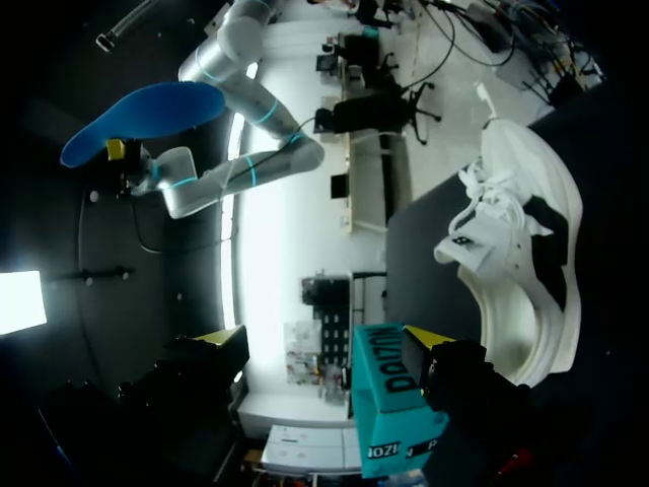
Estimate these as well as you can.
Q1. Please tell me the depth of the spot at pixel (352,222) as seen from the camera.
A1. 8.6 feet

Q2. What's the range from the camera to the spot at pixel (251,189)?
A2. 10.5 feet

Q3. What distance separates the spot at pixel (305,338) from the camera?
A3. 9.3 feet

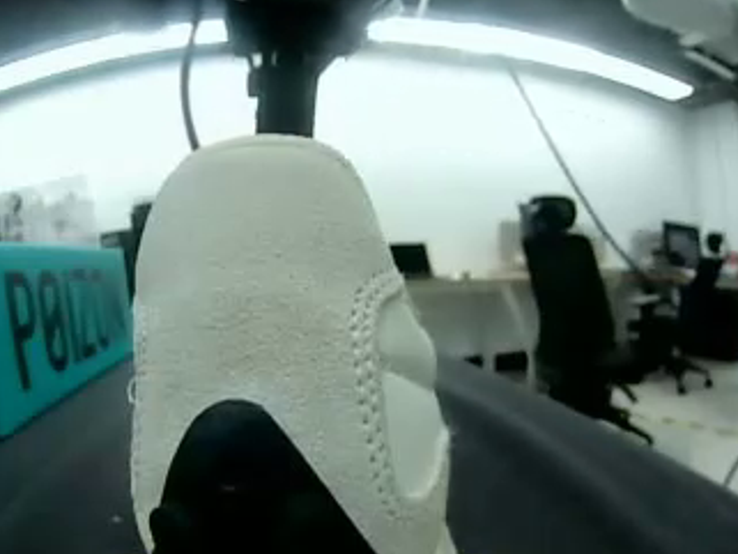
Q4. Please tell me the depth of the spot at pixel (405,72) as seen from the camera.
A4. 11.1 feet

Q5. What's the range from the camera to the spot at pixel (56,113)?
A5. 9.3 feet

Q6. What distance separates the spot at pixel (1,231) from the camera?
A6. 8.9 feet

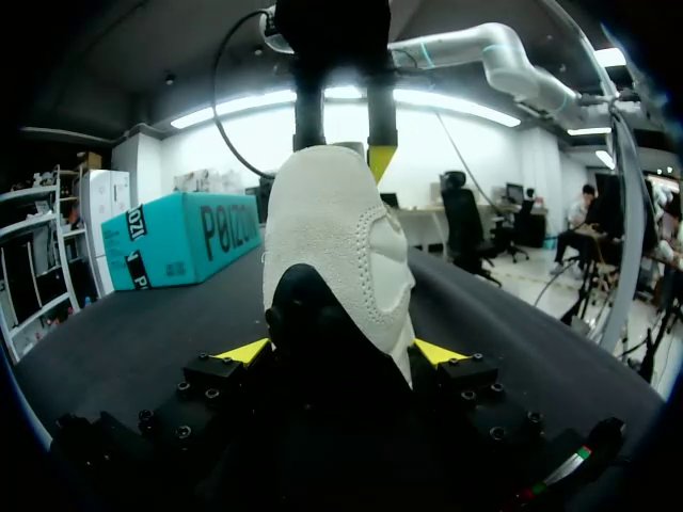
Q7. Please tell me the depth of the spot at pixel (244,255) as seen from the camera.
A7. 1.8 feet

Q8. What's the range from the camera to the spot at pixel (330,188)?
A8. 0.3 feet

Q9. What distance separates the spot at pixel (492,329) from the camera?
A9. 0.5 feet

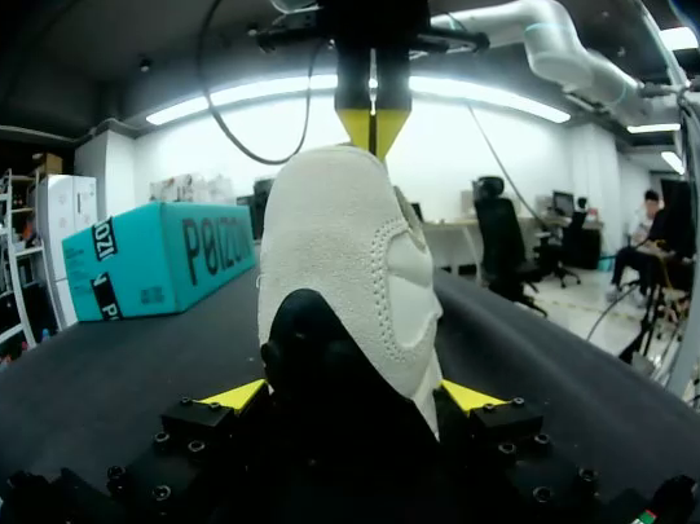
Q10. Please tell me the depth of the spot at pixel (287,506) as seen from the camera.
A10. 0.2 feet

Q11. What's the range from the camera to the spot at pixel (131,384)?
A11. 0.5 feet

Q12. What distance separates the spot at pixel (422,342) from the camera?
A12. 0.3 feet

